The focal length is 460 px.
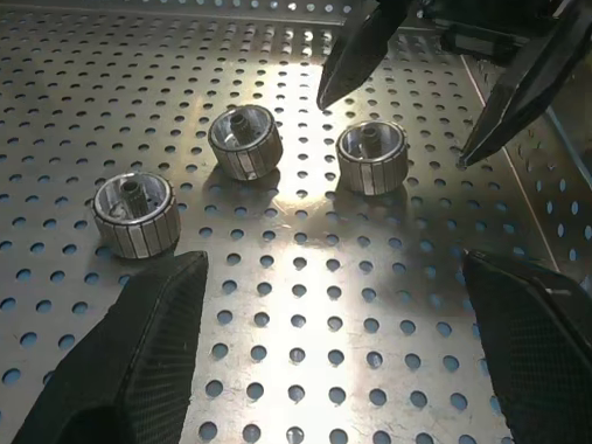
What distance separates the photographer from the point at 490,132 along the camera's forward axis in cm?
16.6

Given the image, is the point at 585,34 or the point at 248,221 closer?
the point at 585,34

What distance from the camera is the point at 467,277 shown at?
104 millimetres

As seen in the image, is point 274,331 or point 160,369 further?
point 274,331

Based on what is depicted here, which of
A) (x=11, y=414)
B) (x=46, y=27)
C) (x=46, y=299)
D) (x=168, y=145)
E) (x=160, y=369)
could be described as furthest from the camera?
(x=46, y=27)

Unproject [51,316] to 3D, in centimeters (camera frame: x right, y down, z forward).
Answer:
(-9.9, 3.8, 18.0)

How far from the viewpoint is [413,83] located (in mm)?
318

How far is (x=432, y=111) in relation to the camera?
294 millimetres

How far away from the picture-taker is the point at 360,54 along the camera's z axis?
0.217 metres

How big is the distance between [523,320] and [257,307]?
0.407 feet

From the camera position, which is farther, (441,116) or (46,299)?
(441,116)

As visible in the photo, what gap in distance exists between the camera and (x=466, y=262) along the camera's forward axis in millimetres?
106

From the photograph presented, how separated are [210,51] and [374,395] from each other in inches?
10.56

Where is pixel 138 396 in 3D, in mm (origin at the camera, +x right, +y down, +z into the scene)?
(-22, 25, 63)

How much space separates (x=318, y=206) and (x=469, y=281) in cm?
13.5

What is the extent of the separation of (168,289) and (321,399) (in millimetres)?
104

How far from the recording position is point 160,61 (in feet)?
1.051

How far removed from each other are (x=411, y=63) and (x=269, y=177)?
0.161 metres

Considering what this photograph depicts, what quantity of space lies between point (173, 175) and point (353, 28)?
117 mm

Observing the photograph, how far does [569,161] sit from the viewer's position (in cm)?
22.1

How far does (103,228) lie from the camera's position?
191mm

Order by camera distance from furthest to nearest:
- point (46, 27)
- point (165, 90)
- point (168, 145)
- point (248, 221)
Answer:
point (46, 27)
point (165, 90)
point (168, 145)
point (248, 221)

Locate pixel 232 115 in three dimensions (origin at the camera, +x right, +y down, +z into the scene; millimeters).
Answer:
(-33, -55, 236)
